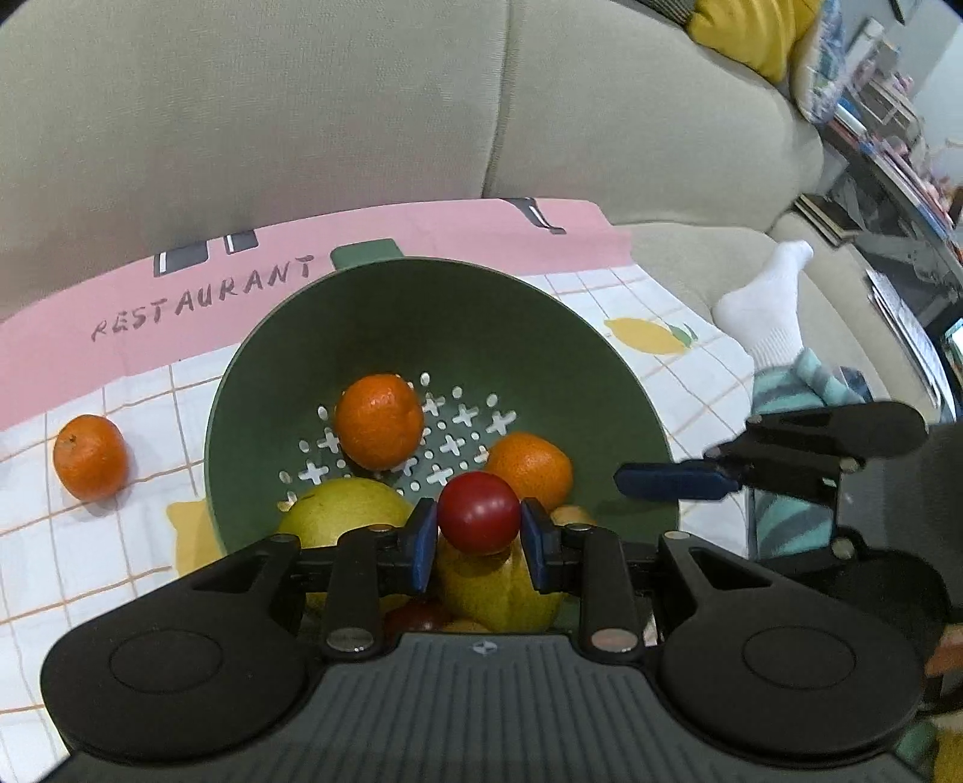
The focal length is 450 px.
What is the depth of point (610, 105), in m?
0.403
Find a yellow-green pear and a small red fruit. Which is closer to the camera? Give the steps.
Yellow-green pear: at (499, 591), depth ~ 16.4 cm
Small red fruit: at (478, 511), depth ~ 13.9 cm
Depths: 13.9 < 16.4
Closer to the camera: small red fruit
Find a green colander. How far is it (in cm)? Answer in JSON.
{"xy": [602, 362], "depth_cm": 22.3}
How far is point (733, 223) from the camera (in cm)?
67.5
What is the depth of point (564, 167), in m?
0.429
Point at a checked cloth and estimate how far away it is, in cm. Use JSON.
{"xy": [692, 372], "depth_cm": 32.8}
